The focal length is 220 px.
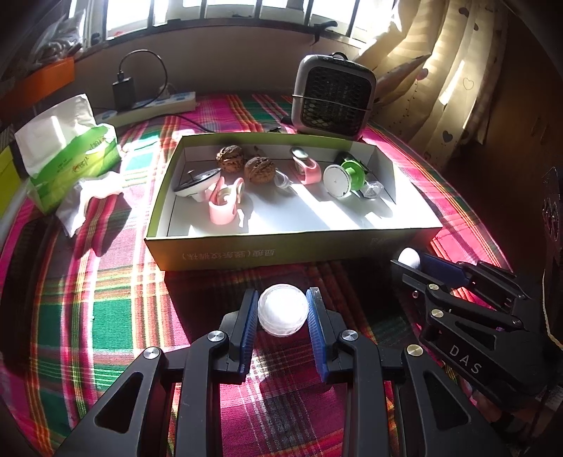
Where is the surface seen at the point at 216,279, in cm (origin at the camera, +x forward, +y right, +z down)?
(14.1, -4.4, 2.7)

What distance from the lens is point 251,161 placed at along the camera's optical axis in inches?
7.64

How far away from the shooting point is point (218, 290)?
0.137 metres

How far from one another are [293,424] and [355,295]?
3.93 inches

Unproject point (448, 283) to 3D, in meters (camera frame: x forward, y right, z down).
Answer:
(0.129, 0.130, 0.034)

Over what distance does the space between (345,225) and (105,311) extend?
20.9 centimetres

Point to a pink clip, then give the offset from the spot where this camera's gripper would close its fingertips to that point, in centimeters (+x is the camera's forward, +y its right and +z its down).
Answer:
(223, 207), offset (2.7, -4.3, -5.9)

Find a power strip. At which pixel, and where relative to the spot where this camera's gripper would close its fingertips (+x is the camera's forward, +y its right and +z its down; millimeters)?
(155, 107), offset (168, -235, -280)

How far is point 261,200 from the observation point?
19.4 centimetres

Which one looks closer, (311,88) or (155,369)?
(155,369)

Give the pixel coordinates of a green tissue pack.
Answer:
[70,155]

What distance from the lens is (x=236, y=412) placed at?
0.297ft

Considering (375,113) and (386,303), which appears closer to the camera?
(386,303)

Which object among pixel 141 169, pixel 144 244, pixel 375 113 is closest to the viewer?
pixel 144 244

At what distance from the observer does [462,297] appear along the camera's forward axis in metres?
0.158

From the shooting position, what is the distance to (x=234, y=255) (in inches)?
5.15

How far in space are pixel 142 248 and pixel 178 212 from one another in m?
0.044

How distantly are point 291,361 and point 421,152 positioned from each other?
946 millimetres

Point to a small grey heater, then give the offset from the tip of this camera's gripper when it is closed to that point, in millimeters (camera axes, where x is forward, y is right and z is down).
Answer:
[333,100], offset (125, 73, -231)

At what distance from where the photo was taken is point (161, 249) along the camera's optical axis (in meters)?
0.114

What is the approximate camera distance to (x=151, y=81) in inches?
14.29
